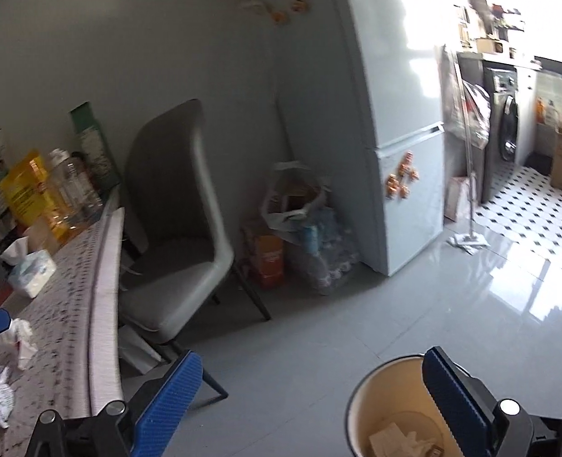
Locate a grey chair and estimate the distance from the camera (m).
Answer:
(175, 231), 1.029 m

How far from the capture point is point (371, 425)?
48.3 centimetres

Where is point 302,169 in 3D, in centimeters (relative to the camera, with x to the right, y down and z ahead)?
(8.9, -26.1, 120.7)

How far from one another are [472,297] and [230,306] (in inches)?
43.05

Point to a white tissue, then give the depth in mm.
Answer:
(397,445), 449 mm

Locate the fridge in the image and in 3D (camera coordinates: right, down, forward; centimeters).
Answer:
[393,118], at (36.5, -38.7, 84.1)

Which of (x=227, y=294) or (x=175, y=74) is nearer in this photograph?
(x=175, y=74)

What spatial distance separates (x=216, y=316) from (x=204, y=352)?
0.665 feet

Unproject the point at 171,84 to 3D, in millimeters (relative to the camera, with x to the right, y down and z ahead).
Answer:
(-451, -596, 969)

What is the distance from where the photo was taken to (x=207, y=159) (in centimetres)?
116.1

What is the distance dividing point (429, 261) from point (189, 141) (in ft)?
3.655

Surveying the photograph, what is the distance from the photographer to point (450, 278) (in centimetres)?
104.4

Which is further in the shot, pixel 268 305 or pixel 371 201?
pixel 268 305

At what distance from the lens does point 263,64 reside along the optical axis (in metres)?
1.092

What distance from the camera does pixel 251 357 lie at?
1.011 m

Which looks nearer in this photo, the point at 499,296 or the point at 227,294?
the point at 499,296

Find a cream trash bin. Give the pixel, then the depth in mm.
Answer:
(359,395), 405 mm

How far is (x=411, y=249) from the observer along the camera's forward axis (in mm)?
1157

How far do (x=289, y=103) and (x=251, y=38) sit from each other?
36.3cm

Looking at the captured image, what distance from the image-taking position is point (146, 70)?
0.894 meters

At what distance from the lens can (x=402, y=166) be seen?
0.938m
